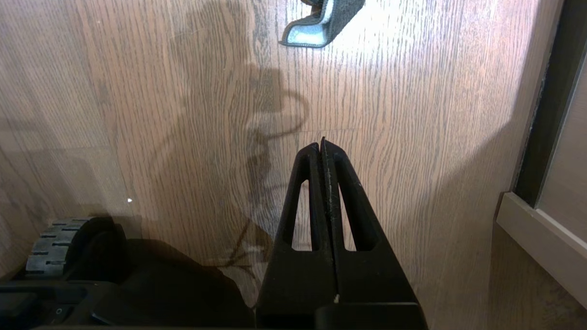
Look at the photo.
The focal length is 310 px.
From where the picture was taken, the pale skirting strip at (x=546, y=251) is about 0.411 metres away.
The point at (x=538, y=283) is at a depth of 0.571 metres.
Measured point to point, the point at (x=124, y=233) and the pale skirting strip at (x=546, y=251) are 0.634 metres apart.
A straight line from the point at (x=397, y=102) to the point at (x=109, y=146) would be 0.427 metres long.
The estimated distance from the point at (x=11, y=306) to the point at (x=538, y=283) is 0.787 metres.
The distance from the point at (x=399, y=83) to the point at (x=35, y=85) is 0.503 metres.
